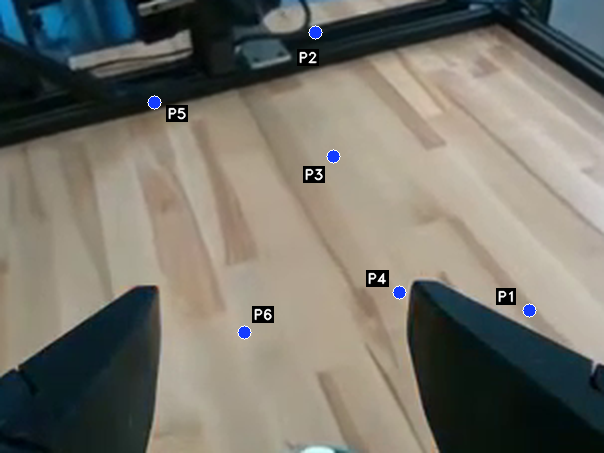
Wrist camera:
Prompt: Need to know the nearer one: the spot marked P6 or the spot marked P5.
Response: spot marked P6

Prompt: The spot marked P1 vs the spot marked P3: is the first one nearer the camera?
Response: yep

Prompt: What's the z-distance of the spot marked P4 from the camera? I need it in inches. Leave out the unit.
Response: 20.7

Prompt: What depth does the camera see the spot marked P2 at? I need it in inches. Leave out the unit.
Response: 32.5

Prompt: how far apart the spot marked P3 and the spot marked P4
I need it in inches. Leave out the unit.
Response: 7.5

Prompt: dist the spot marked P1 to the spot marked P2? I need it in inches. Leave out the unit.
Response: 18.4

